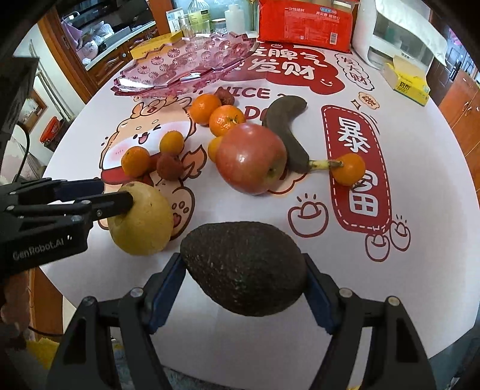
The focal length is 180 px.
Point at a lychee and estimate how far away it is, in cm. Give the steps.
Position in the image: (169, 166)
Edge pixels: (164, 179), (174, 157)
Size in pixels = sqrt((174 - 164)^2 + (179 - 157)^2) = 24 px
Physical size: about 2.7 cm
Distance from the camera = focal length * physical size / size in pixels = 180 * 2.7 / 24 = 20.3 cm
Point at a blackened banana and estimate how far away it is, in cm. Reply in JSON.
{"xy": [288, 132], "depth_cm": 19.2}
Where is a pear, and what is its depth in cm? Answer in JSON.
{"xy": [141, 219], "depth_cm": 13.4}
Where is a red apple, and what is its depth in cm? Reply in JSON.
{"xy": [250, 157], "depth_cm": 14.3}
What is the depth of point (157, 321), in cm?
6.3
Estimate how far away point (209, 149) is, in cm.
19.2
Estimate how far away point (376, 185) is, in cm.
18.7
